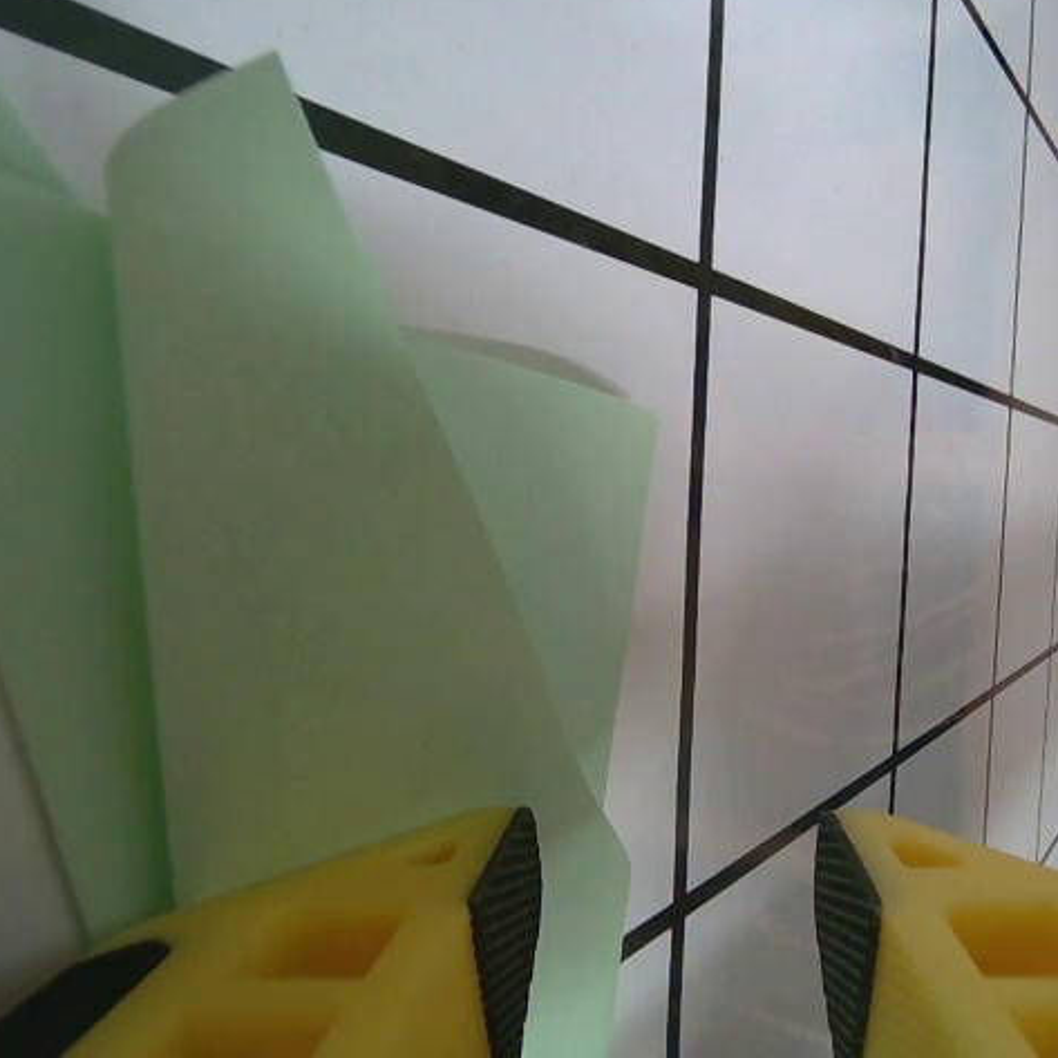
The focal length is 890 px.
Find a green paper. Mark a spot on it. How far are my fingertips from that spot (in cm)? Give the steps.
Where the fingertips would meet: pixel (675, 848), depth ~ 9.4 cm
Green paper: pixel (356, 694), depth ~ 8.5 cm
Forward = object depth - fingertip depth = 8.5 - 9.4 = -0.9 cm
Right of the fingertips ~ -3.1 cm
Down from the fingertips ~ -1.8 cm
Straight-line distance = sqrt(forward**2 + right**2 + down**2) = sqrt((-0.9)**2 + (-3.1)**2 + (-1.8)**2) = 3.7 cm
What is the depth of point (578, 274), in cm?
11.2
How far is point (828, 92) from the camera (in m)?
0.169
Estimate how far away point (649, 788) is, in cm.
13.3
